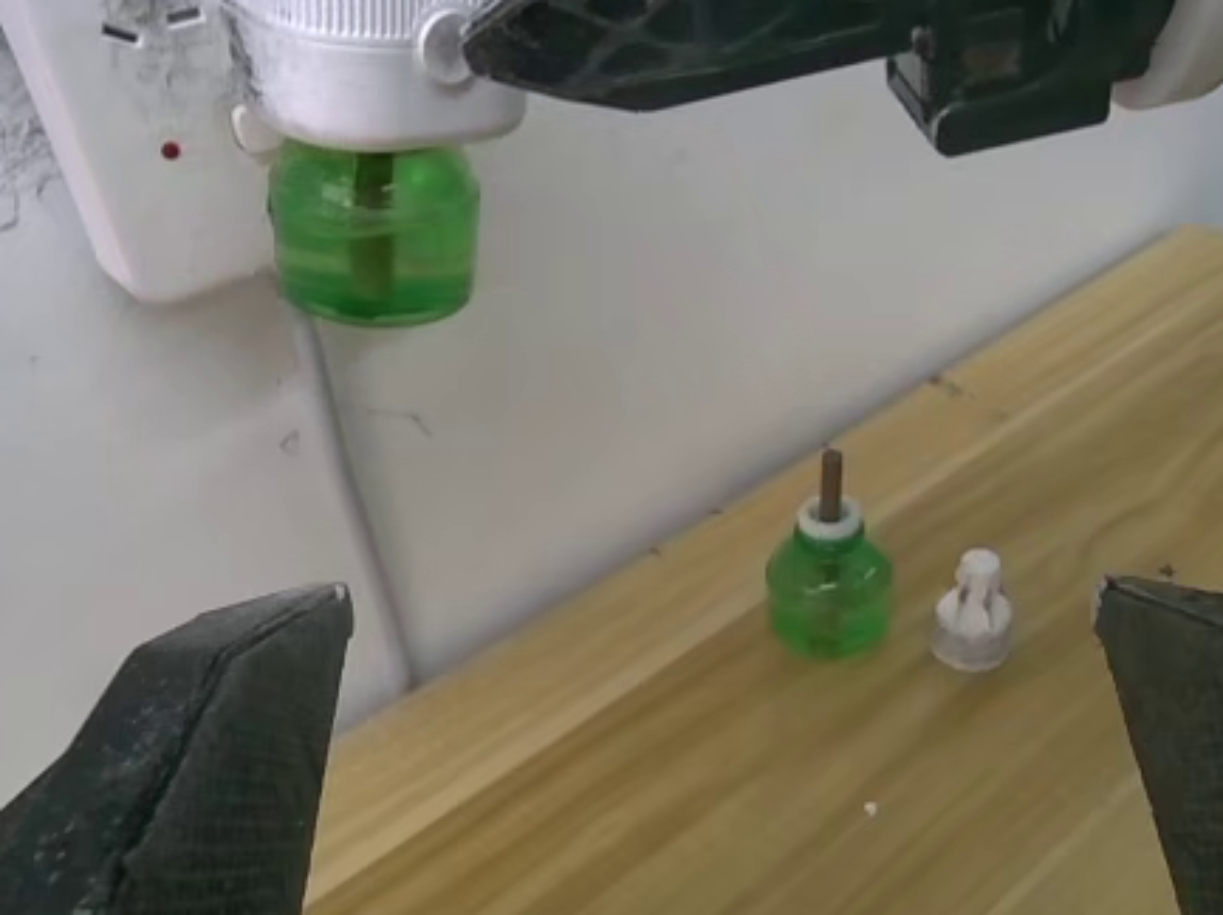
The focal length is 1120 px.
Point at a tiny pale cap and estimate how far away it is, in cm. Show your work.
Pixel: (973, 622)
Opposite edges: (973, 549), (973, 670)
Span in the image = 670 - 549 = 121 px
Real span ≈ 4.1 cm
Depth = focal length · real span / span in the image = 1120 · 4.1 / 121 = 38.0 cm
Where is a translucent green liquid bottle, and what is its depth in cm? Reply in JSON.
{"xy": [374, 224], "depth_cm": 20.7}
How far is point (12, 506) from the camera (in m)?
0.31
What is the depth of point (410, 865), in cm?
34.1
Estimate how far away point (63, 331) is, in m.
0.29
